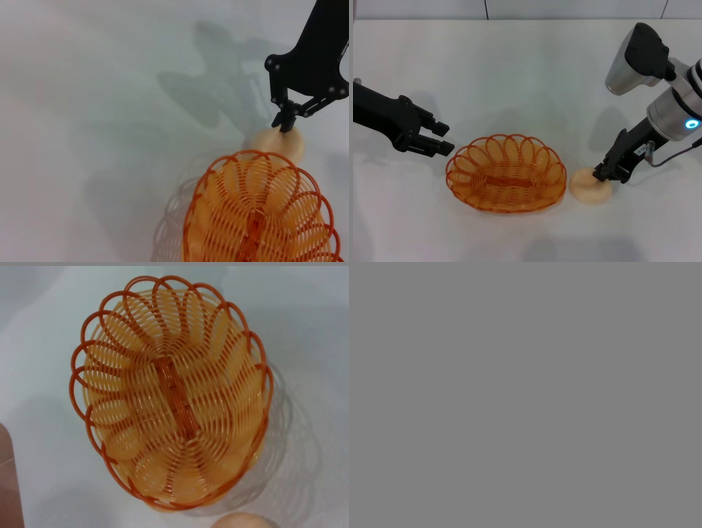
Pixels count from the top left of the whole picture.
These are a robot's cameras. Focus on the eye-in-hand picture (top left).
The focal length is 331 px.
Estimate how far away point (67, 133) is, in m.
0.34
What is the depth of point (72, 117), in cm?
35.5
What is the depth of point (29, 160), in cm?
31.2
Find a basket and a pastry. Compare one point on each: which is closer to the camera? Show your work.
Basket: at (256, 210), depth ≈ 32.1 cm
Pastry: at (281, 144), depth ≈ 38.0 cm
Comparison: 32.1 < 38.0
Answer: basket
